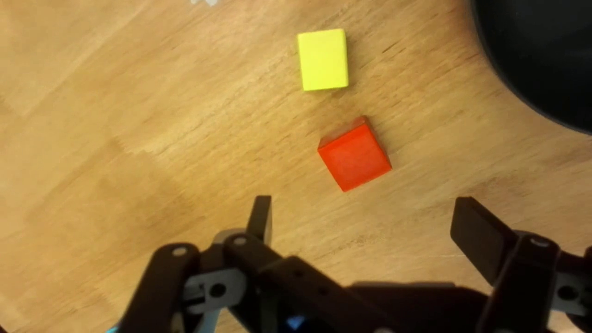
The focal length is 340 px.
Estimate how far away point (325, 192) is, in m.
0.265
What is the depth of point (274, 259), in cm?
10.1
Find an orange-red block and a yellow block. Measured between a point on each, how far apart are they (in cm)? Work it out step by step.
Orange-red block: pixel (355, 158), depth ≈ 22.1 cm
Yellow block: pixel (323, 60), depth ≈ 20.4 cm
Difference across the image ≈ 6.3 cm
Depth difference = 22.1 - 20.4 = 1.7 cm
Straight-line distance = sqrt(difference across the image^2 + depth difference^2) = sqrt(6.3^2 + 1.7^2) = 6.5 cm
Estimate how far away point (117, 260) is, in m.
0.319
